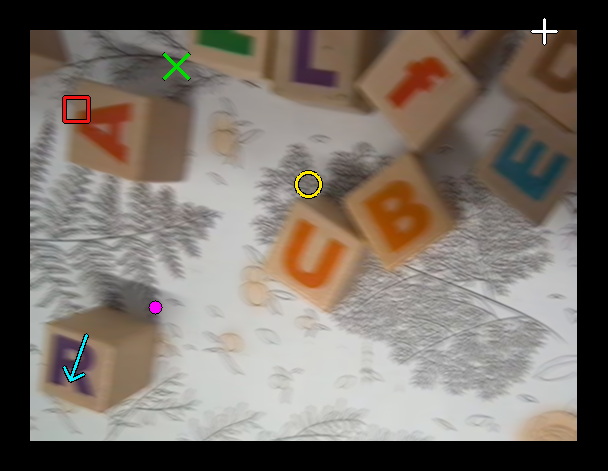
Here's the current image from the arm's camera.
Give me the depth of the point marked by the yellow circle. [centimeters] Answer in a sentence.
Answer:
The distance from the camera to the point marked by the yellow circle is 22.2cm.
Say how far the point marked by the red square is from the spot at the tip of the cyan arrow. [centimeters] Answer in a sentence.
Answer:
distance from the point marked by the red square to the spot at the tip of the cyan arrow is roughly 9.8cm
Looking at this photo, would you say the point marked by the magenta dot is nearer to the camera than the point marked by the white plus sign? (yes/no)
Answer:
No
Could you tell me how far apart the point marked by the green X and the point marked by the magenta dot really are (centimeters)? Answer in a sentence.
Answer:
The estimated distance from the point marked by the magenta dot to the point marked by the green X is 9.7cm.
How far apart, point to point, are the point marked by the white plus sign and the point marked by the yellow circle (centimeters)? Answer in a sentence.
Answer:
The estimated distance from the point marked by the yellow circle to the point marked by the white plus sign is 10.5cm.
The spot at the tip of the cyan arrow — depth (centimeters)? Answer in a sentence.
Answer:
Relative to the camera, the spot at the tip of the cyan arrow sits at a depth of 23.3cm.
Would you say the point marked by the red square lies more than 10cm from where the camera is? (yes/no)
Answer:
Yes
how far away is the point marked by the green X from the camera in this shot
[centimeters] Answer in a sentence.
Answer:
The point marked by the green X is at a depth of 23.8cm.
